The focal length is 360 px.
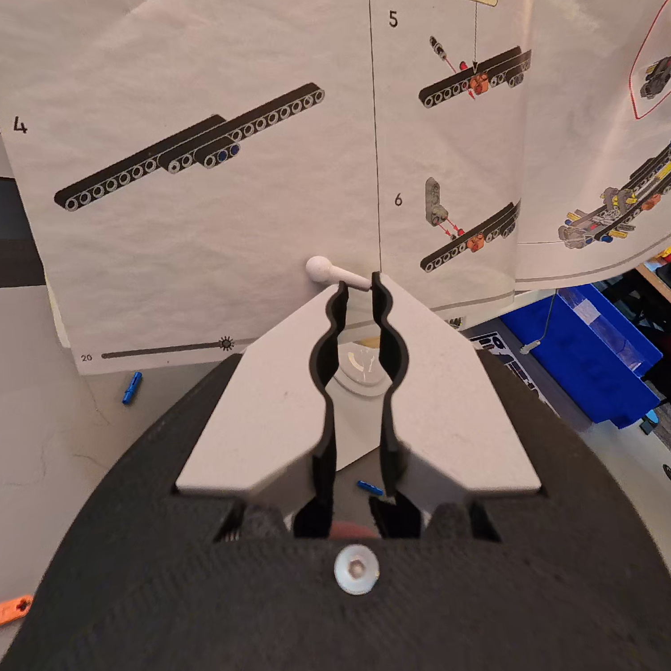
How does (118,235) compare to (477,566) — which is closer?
(477,566)

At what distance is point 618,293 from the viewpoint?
153.9cm

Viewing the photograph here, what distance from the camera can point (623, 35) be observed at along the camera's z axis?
0.600ft

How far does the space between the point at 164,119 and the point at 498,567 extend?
147 mm

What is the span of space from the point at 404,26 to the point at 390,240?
82mm

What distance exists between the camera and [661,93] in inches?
7.57

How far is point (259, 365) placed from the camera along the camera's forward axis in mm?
92

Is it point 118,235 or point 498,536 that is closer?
point 498,536

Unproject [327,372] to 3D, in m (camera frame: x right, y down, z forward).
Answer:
(-0.002, 0.010, 0.108)

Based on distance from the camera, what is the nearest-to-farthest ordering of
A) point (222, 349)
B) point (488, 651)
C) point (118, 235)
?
point (488, 651) < point (118, 235) < point (222, 349)

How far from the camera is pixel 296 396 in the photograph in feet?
0.271

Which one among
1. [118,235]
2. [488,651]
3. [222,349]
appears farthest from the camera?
[222,349]

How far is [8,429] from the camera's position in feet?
0.746

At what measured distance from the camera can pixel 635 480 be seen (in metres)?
0.529

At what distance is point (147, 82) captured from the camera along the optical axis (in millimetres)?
115

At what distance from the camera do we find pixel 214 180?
0.418 ft

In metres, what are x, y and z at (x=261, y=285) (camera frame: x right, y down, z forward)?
(-0.028, -0.020, 0.142)

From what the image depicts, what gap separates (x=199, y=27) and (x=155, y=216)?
6.2 centimetres

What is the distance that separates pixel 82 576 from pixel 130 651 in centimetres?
1.6

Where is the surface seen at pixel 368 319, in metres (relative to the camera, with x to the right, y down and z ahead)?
(0.015, -0.008, 0.159)

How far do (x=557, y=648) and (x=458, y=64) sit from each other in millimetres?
187

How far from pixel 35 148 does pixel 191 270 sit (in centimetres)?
5.5

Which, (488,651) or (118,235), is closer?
(488,651)
